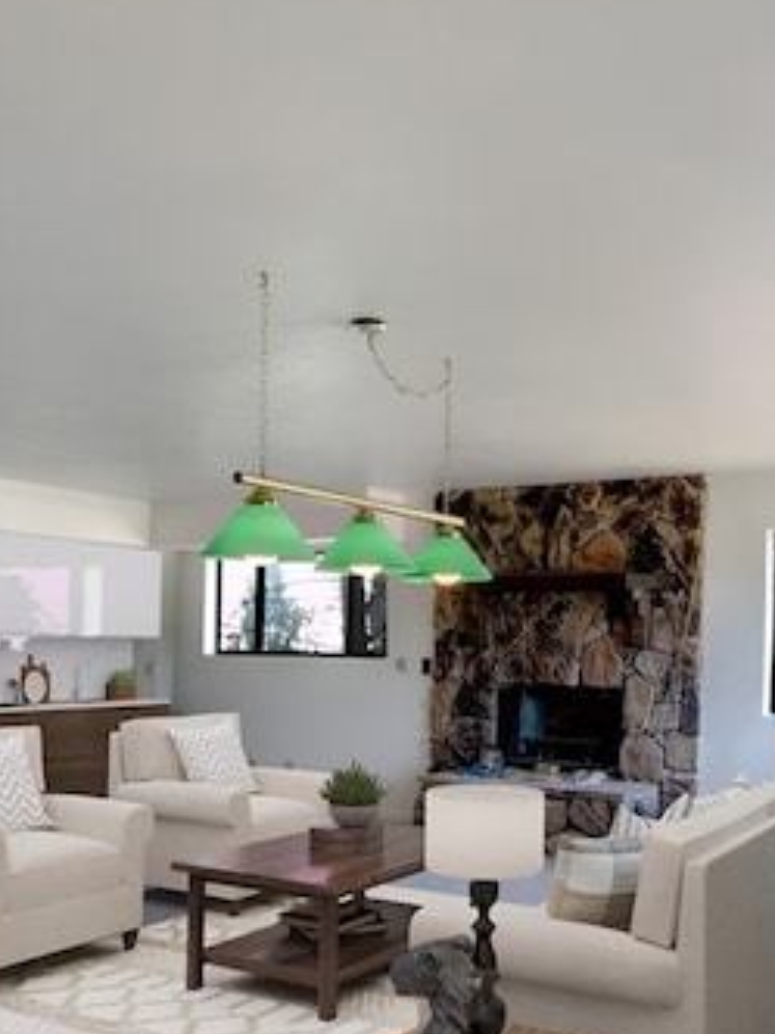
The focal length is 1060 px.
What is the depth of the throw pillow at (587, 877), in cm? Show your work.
Endpoints: (549, 882), (638, 882)
Real size ~ 25.1 cm
Apparent size = 638 - 549 = 89 px
Distance = focal length * real size / apparent size = 1060 * 25.1 / 89 = 298.9 cm
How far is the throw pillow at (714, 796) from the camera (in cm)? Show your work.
Endpoints: (686, 813), (751, 783)
Real size ~ 24.5 cm
Apparent size = sqrt((751 - 686)**2 + (813 - 783)**2) = 72 px
Distance = focal length * real size / apparent size = 1060 * 24.5 / 72 = 360.7 cm
